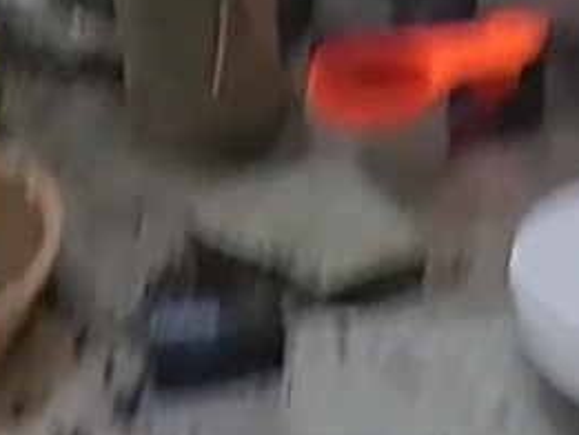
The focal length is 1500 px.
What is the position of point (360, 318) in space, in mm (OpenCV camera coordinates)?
(37, 53, 784)

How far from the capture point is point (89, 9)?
104.2 cm

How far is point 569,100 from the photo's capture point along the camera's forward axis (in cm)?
97.4

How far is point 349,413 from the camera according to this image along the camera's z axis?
0.733 metres

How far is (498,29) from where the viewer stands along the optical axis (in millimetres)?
947

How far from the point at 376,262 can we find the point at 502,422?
150 millimetres

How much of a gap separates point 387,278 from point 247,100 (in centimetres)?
17.0

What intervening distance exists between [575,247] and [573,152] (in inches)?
9.11

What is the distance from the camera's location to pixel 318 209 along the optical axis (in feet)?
2.764

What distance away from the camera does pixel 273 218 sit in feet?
2.744

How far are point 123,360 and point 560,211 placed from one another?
24.9cm

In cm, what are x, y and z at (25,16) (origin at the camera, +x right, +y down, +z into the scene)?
(-18.4, -14.0, 106.7)

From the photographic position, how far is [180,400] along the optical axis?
78.7 centimetres

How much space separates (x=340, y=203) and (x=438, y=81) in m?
0.121

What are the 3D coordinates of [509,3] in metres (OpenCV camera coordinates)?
(0.143, -0.140, 0.978)

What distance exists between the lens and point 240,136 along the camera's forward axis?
0.953 meters

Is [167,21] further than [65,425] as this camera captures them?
Yes

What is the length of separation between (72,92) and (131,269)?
20.6 cm

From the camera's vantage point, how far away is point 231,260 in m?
0.857
